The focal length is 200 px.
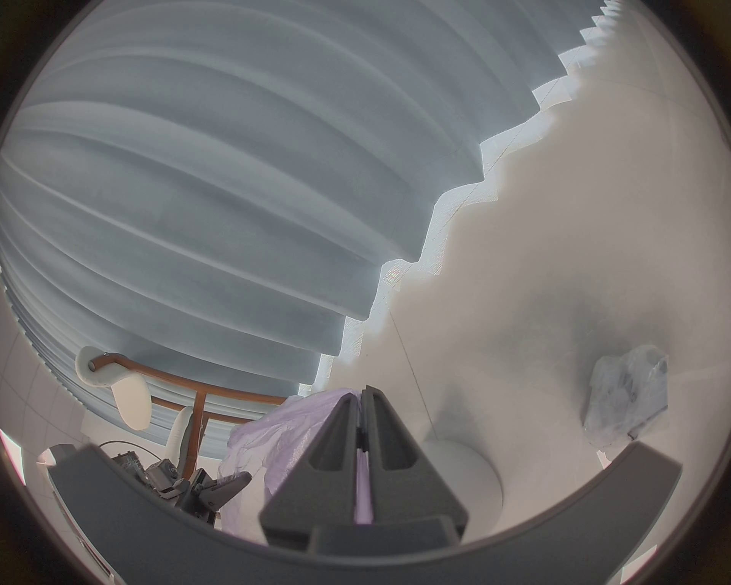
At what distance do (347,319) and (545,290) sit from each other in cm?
49.6

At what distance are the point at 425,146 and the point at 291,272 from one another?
1.194 feet

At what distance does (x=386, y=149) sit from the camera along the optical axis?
32.5 cm

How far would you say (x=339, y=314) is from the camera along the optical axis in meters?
0.575

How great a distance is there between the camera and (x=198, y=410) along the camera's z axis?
1.293 ft

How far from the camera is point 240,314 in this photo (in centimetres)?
43.6

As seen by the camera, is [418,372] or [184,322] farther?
[184,322]

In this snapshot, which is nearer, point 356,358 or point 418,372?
point 418,372

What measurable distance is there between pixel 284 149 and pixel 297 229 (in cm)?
17.1

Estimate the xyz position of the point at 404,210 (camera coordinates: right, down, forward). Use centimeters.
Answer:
(7.9, -16.4, 37.2)

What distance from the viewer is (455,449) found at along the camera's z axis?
216 mm

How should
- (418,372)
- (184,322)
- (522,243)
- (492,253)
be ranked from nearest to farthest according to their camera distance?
(522,243)
(492,253)
(418,372)
(184,322)

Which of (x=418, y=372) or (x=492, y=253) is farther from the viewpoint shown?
(x=418, y=372)

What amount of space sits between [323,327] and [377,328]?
15.6 centimetres

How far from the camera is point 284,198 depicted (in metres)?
0.362

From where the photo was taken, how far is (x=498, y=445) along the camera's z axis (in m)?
0.183

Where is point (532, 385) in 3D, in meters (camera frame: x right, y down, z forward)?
(0.208, 0.115, 0.182)

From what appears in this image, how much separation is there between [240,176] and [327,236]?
22.2cm

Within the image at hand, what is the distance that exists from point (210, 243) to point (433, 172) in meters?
0.465

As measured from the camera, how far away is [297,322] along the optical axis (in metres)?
0.510

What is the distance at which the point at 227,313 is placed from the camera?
0.419 m

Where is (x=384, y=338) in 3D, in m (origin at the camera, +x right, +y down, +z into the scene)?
(0.049, 0.111, 0.465)

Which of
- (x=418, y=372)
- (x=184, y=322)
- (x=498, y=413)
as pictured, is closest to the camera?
(x=498, y=413)
